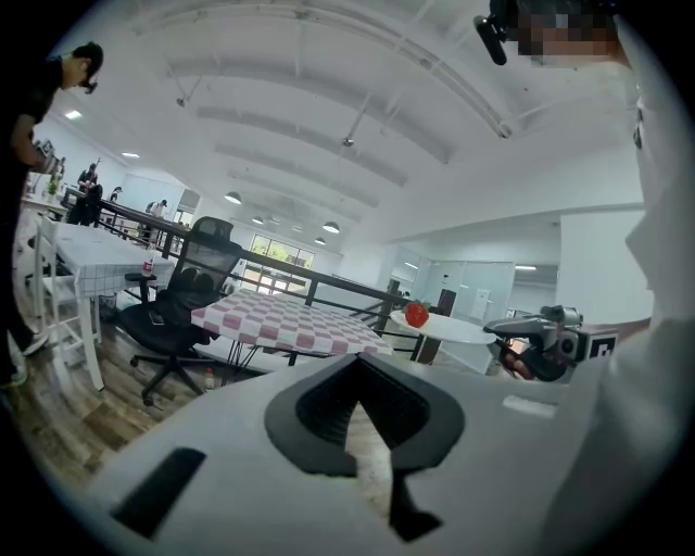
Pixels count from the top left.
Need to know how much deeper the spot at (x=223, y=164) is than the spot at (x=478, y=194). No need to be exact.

~2.2 m

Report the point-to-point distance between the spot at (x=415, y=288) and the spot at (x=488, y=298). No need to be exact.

~2.2 m

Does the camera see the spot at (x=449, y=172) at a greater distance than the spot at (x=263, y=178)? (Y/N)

N

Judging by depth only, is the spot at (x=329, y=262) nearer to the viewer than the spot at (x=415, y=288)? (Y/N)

N

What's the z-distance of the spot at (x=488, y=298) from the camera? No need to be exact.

~3.2 m

